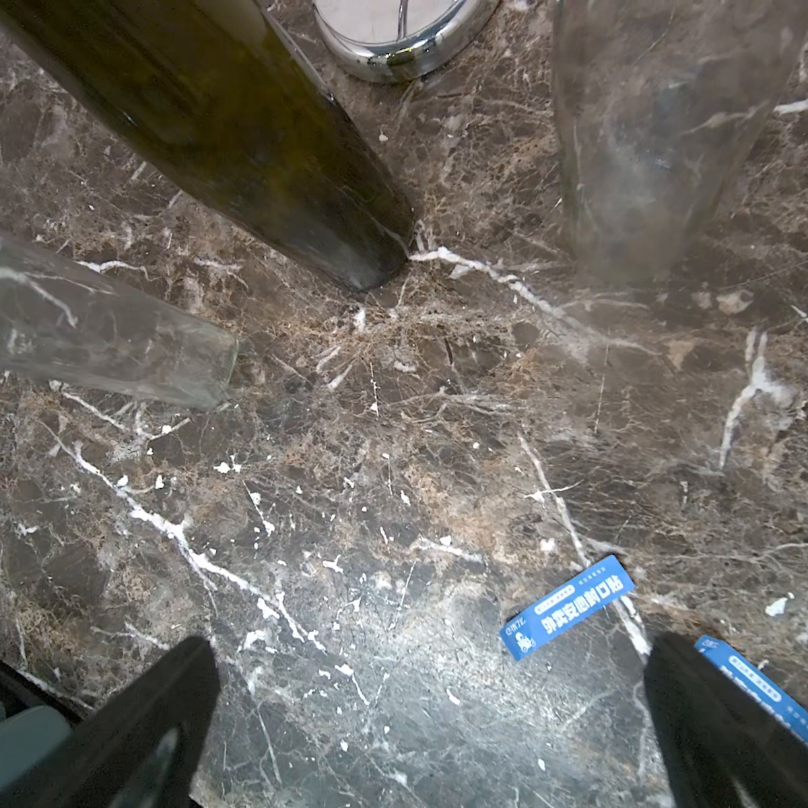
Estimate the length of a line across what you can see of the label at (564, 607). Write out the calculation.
Physical size ≈ 7.8 cm
Edge pixels: (506, 644), (624, 571)
Size in the image = √((624 - 506)² + (644 - 571)²) = 139 px
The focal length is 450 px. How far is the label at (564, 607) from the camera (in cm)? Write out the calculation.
Depth = focal length × physical size / size in the image = 450 × 7.8 / 139 = 25.3 cm
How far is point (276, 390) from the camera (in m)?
0.329
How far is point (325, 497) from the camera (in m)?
0.310
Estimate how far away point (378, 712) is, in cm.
28.6
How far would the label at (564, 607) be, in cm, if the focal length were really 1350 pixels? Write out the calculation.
Depth = focal length × physical size / size in the image = 1350 × 7.8 / 139 = 75.8 cm
